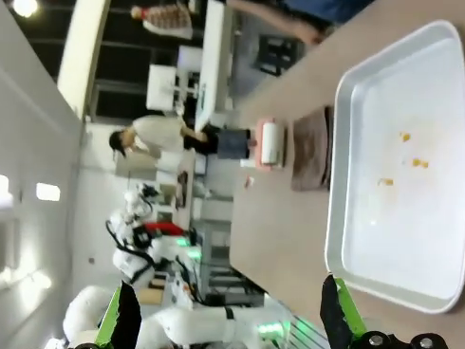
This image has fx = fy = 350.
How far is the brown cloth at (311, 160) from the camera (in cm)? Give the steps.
Actual size ~ 16.8 cm
Edges: (311, 190), (313, 112)
Size in the image = sqrt((313 - 311)**2 + (190 - 112)**2) = 78 px
Depth = focal length * actual size / size in the image = 350 * 16.8 / 78 = 75.4 cm
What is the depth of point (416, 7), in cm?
40.1
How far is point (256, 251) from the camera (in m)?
1.014
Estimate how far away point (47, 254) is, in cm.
445.3
